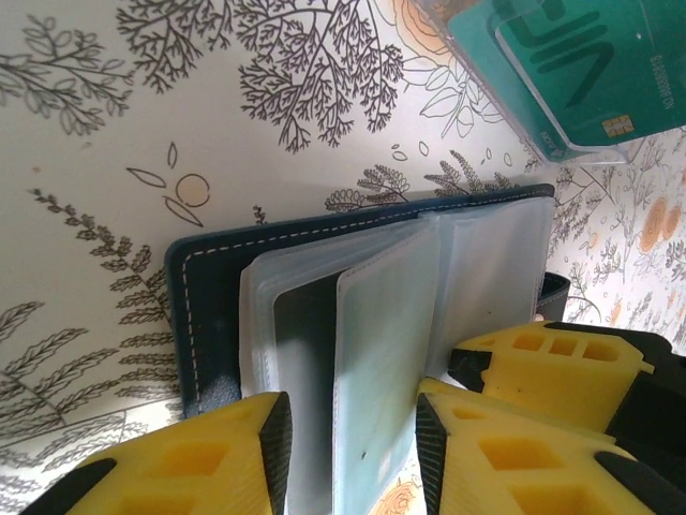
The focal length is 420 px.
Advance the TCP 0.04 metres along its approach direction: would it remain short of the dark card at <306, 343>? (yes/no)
no

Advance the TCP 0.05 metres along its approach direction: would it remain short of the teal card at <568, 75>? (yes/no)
yes

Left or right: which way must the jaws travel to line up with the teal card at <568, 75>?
right

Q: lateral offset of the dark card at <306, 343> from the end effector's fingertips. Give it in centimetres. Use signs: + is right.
-1.2

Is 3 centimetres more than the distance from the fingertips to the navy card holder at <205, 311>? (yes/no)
no

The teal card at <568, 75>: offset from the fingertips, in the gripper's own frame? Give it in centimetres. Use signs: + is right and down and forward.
(6.4, -6.7, 6.6)

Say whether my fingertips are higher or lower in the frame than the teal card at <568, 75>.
lower

